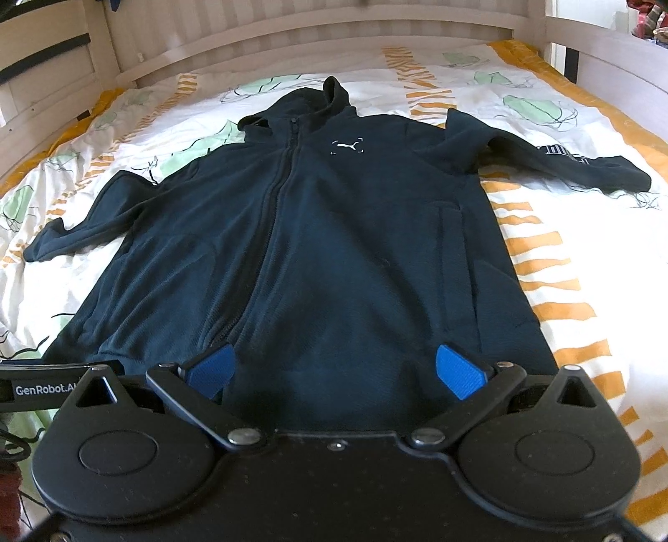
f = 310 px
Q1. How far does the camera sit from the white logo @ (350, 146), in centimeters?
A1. 41.0 cm from the camera.

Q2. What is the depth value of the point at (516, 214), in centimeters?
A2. The point at (516, 214) sits about 26.4 cm away.

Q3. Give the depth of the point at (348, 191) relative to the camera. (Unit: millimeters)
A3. 320 mm or so.

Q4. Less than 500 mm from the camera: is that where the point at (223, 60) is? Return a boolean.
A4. false

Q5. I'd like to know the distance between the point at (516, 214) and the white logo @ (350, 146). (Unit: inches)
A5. 9.7 in or so.

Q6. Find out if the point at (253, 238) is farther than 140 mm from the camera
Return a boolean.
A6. true

